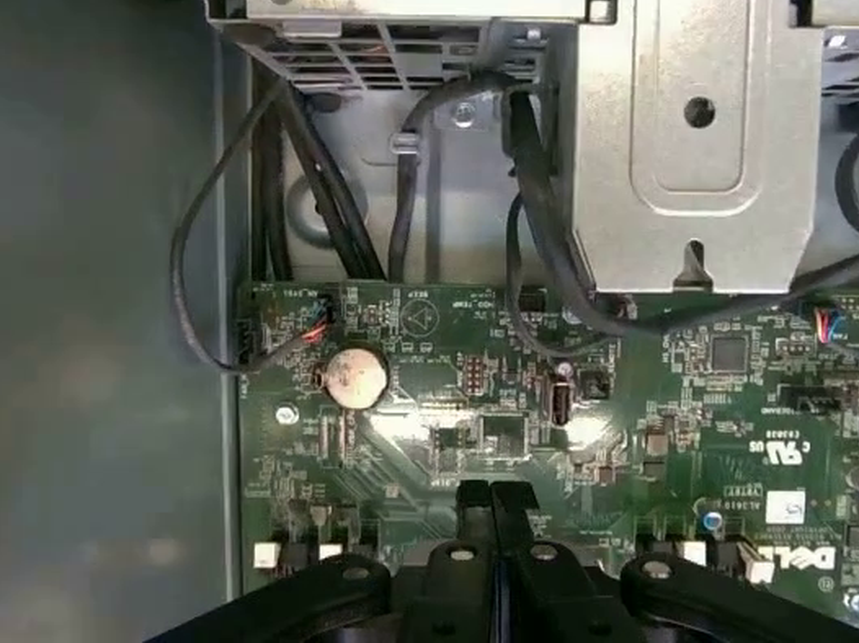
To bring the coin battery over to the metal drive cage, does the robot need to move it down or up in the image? Up
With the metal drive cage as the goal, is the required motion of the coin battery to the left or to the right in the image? Right
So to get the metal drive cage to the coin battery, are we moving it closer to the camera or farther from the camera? Farther
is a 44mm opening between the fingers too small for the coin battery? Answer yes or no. No
